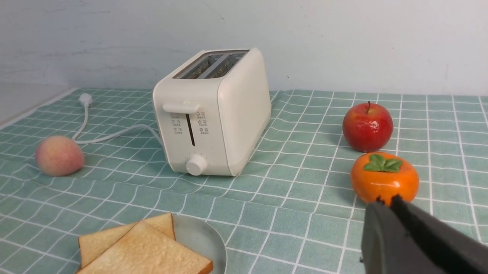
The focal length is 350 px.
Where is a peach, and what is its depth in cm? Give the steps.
Location: (60, 159)
Edge pixels: (48, 137), (68, 174)
Span in the image = √((68 − 48)² + (174 − 137)²) = 42 px
Real span ≈ 7.8 cm
Distance from the camera = focal length × real span ÷ span in the image = 350 × 7.8 ÷ 42 = 65.0 cm
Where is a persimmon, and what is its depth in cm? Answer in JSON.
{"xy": [383, 174], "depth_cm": 44.2}
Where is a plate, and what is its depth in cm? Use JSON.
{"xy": [195, 234], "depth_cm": 47.2}
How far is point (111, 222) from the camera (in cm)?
52.0
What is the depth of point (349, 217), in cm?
46.6
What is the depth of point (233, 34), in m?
0.871
